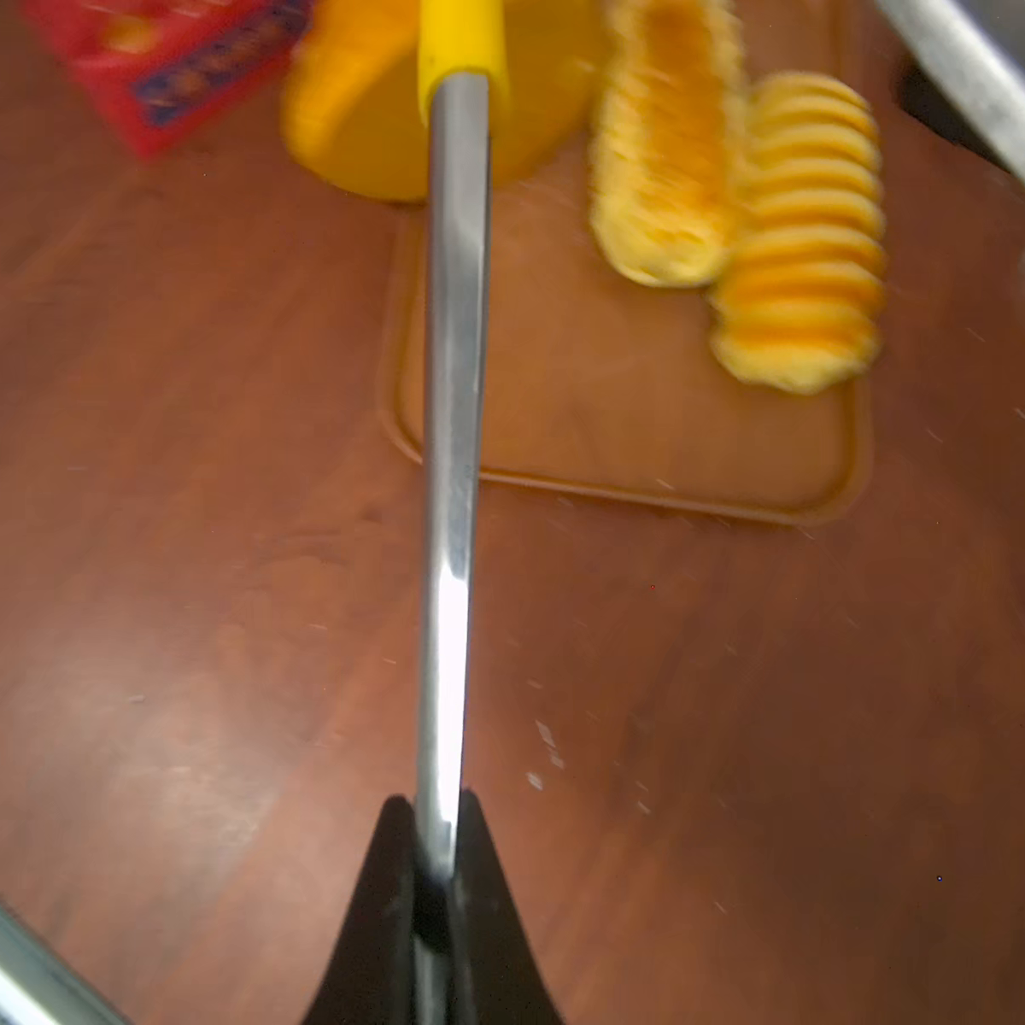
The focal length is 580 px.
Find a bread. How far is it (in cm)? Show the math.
Position in the image: (665, 158)
Opposite edges: (594, 139), (742, 145)
Size in pixels = sqrt((742 - 594)^2 + (145 - 139)^2) = 148 px
Physical size: about 6.5 cm
Distance = focal length * physical size / size in pixels = 580 * 6.5 / 148 = 25.5 cm
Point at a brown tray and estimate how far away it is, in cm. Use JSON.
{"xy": [620, 414], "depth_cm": 27.5}
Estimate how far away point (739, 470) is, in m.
0.272
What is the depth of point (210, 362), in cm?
27.7
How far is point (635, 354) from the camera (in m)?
0.282
